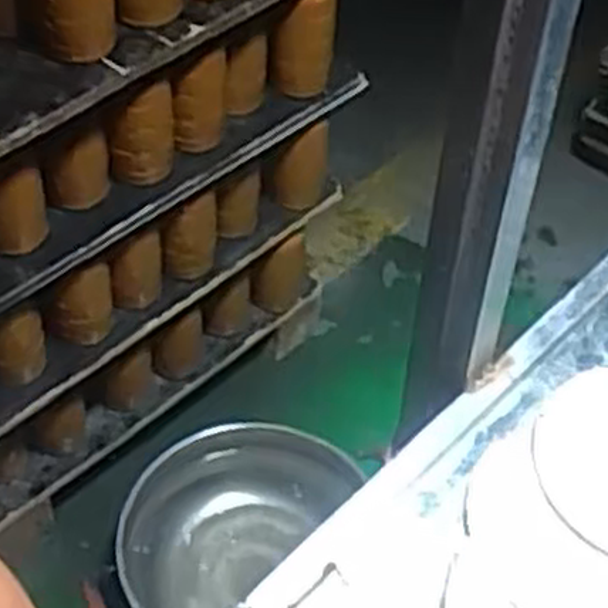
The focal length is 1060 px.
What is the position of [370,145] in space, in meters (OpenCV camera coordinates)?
(0.119, -0.285, 1.900)

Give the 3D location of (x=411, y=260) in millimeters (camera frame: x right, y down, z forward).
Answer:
(190, -78, 1894)

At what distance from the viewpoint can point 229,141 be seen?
128.0 centimetres

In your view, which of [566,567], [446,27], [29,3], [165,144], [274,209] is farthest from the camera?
[446,27]

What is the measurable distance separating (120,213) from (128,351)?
0.21 meters

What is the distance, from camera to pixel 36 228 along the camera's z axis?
1.12m

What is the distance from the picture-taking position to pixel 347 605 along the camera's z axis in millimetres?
735

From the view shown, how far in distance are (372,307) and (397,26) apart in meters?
0.47

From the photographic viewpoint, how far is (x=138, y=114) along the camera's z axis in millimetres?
1133

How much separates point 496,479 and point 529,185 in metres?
0.24

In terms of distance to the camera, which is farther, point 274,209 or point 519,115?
point 274,209

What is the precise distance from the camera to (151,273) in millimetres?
1366

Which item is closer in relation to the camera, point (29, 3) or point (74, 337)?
point (29, 3)

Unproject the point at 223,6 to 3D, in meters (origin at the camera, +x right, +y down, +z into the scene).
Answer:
(-0.087, -0.324, 1.130)

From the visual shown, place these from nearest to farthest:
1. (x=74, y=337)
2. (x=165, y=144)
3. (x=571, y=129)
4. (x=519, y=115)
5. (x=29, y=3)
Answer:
(x=519, y=115), (x=29, y=3), (x=165, y=144), (x=74, y=337), (x=571, y=129)

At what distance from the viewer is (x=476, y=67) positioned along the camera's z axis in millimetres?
1720

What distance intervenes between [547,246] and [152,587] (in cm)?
92.3

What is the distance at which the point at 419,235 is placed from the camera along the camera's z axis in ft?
6.21

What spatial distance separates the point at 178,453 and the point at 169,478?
3.5cm

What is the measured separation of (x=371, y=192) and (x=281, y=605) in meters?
1.27

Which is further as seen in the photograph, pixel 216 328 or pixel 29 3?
pixel 216 328

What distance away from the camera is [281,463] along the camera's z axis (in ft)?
4.59

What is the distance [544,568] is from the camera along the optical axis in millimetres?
764
